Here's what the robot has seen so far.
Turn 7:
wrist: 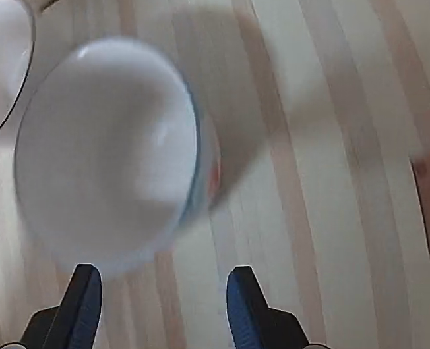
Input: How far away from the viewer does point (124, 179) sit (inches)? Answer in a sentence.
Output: Along the camera's viewing axis, point (124, 179) is 9.9 inches out.
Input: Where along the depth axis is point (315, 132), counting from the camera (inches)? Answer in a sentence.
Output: The range from the camera to point (315, 132) is 8.1 inches.
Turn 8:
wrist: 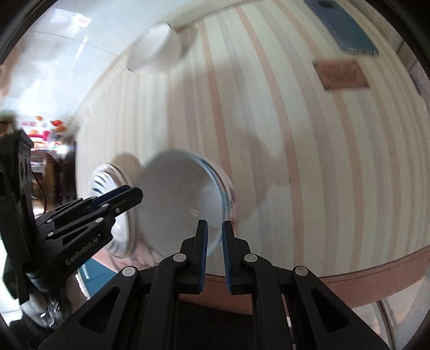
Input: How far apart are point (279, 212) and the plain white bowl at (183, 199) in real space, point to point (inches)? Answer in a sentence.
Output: The distance separating point (279, 212) and the plain white bowl at (183, 199) is roughly 4.4 inches.
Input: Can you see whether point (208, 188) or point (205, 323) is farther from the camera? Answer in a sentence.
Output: Of point (208, 188) and point (205, 323), the more distant from the viewpoint is point (205, 323).
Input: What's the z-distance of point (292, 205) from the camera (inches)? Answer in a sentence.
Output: Measured from the camera, point (292, 205) is 6.8 inches away.
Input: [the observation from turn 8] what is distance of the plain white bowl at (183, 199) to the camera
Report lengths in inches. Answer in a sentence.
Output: The camera is separated from the plain white bowl at (183, 199) by 7.1 inches.
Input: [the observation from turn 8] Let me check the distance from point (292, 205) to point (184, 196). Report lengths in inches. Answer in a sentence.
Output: The vector from point (292, 205) to point (184, 196) has a length of 4.8 inches.
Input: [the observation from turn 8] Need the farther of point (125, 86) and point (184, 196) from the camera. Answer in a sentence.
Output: Ranking point (125, 86) and point (184, 196) by depth, the farther comes out as point (125, 86).
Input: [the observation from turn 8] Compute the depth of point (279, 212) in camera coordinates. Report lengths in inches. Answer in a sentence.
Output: From where the picture was taken, point (279, 212) is about 7.1 inches away.
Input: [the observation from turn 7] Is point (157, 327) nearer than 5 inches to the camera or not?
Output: No.
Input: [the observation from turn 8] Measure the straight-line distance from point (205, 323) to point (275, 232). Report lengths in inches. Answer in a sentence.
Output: The direct distance between point (205, 323) and point (275, 232) works out to 7.9 inches.
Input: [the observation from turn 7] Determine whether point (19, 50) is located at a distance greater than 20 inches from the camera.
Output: No.
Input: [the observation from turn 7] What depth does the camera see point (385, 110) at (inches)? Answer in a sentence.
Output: The distance from the camera to point (385, 110) is 7.5 inches.
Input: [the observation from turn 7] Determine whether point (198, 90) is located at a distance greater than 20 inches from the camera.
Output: No.
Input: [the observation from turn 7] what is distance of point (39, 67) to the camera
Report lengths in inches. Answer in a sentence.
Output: The camera's distance to point (39, 67) comes out to 9.0 inches.
